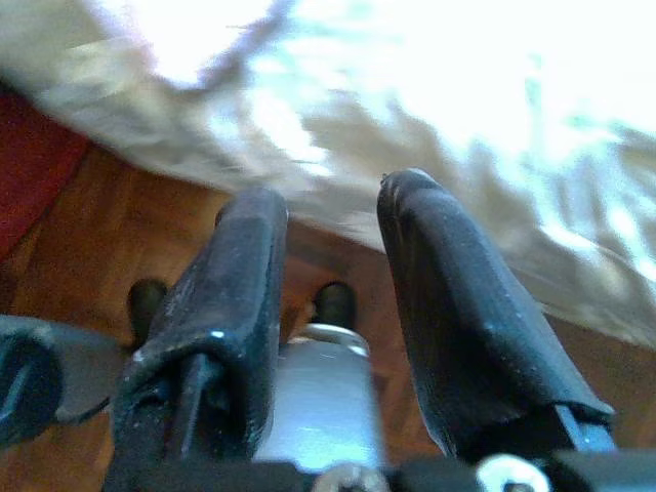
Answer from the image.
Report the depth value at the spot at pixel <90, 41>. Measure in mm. 261 millimetres
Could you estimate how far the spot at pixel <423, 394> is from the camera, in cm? 7.4 centimetres
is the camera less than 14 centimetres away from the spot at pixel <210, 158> no
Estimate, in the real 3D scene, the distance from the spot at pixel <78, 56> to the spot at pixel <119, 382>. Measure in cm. 29.1 centimetres
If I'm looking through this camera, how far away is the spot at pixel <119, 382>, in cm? 6.2 centimetres
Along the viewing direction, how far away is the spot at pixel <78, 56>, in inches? 10.8 inches
